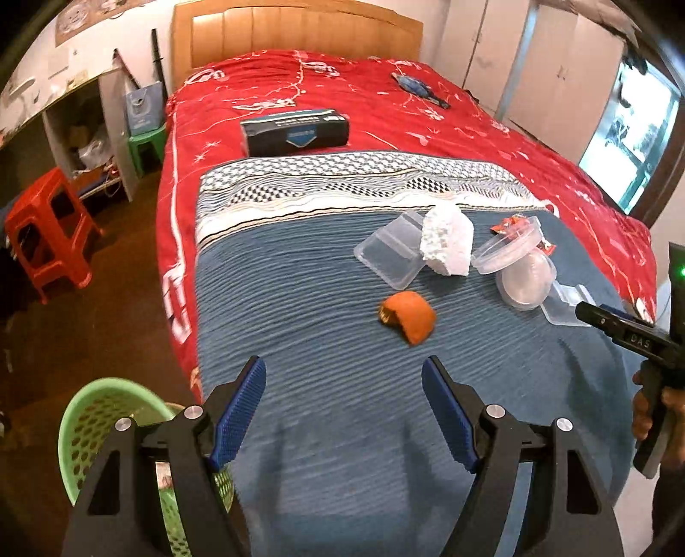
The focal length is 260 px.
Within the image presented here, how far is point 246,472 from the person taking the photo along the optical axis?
143 millimetres

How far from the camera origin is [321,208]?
287mm

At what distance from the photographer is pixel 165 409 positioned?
0.737 ft

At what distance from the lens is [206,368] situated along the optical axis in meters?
0.184

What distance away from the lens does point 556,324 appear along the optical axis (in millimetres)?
231

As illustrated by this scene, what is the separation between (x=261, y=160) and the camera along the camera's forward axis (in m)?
0.348

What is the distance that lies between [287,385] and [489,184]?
50.9cm

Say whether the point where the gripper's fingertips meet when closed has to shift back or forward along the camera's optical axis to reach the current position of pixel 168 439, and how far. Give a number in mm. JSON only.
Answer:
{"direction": "back", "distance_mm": 74}

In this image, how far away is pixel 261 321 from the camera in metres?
0.198

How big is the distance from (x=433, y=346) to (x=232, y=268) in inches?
7.34

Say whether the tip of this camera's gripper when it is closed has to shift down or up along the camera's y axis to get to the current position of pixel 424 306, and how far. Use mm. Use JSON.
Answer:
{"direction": "up", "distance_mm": 23}

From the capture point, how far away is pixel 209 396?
82 mm

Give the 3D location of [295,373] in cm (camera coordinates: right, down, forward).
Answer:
(-3.2, 5.7, 17.4)

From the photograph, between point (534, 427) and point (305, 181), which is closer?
point (534, 427)

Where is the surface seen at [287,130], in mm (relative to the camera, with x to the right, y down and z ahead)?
(-85, -252, 354)

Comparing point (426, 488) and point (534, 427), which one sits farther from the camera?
point (426, 488)

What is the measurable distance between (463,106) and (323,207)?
53.53 inches

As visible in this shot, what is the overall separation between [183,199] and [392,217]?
0.989ft

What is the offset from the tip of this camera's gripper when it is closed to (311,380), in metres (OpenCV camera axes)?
(-0.020, 0.026, 0.041)

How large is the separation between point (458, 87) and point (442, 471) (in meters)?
1.908

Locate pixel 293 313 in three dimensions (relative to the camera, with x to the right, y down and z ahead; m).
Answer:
(-0.038, 0.017, 0.201)

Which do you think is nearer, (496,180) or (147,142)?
(496,180)

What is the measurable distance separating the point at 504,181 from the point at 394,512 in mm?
624

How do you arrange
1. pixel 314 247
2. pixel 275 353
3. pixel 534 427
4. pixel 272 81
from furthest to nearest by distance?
pixel 272 81, pixel 314 247, pixel 275 353, pixel 534 427

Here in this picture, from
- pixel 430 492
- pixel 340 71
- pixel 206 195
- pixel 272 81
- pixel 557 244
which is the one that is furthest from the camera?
pixel 340 71

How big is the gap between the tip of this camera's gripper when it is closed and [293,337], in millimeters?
68

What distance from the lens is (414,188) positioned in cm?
36.5
